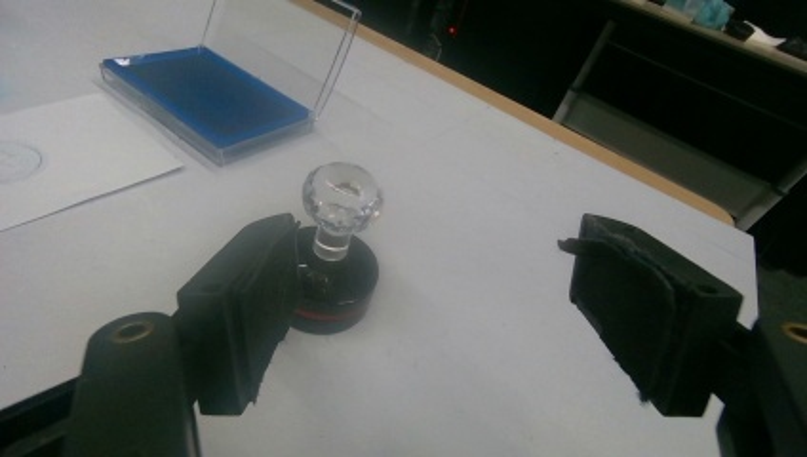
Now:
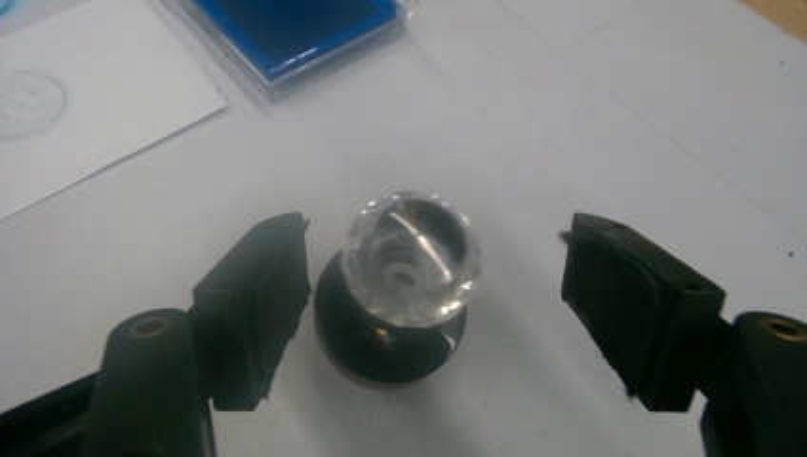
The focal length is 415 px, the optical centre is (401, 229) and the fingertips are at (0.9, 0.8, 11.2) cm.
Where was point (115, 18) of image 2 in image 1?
[84, 112]
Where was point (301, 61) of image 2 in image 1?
[243, 138]
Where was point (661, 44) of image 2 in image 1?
[486, 143]
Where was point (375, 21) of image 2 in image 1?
[294, 118]
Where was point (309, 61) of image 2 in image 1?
[249, 138]
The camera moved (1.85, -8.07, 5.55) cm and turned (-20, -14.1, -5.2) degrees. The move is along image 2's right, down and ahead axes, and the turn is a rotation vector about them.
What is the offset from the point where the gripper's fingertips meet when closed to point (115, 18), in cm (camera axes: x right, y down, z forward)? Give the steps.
Match in image 1: (84, 112)
Lens distortion: small
Without the rotation = (84, 112) rotated by (20, 14.1, 5.2) degrees = (202, -63)
Disparity in x = 202 − 115 = 87 px
Pixels from centre = 202 − 401 = -199 px
Depth = (focal length × move right − pixels from centre × move ahead) / disparity = (415 × 1.85 − (-199) × 5.55) / 87 = (767.75 − (-1104.45)) / 87 = 1872.2 / 87 = 21.5 cm
Right of the camera ≈ -15.0 cm
Down from the camera ≈ -11.1 cm
Offset = (right, down, depth) − fingertips = (-15.0, -11.1, 21.5) − (0.9, 0.8, 11.2) = (-15.9, -11.9, 10.3) cm
Between the fingers? no
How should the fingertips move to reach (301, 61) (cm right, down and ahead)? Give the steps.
Match in image 1: (243, 138)
Lens distortion: small
Without the rotation = (243, 138) rotated by (20, 14.1, 5.2) degrees = (354, -34)
Disparity in y = -34 − 61 = -95 px
Pixels from centre = -34 − 229 = -263 px
Depth = (focal length × move down − pixels from centre × move ahead) / disparity = (415 × (-8.07) − (-263) × 5.55) / (-95) = (-3349.05 − (-1459.65)) / (-95) = -1889.4 / (-95) = 19.9 cm
Right of the camera = (x − centre x) × depth / focal length = (301 − 401) × 19.9 / 415 = -4.8 cm
Down from the camera = (y − centre y) × depth / focal length = (61 − 229) × 19.9 / 415 = -8.1 cm
Offset = (right, down, depth) − fingertips = (-4.8, -8.1, 19.9) − (0.9, 0.8, 11.2) = (-5.7, -8.9, 8.7) cm
Between the fingers? no
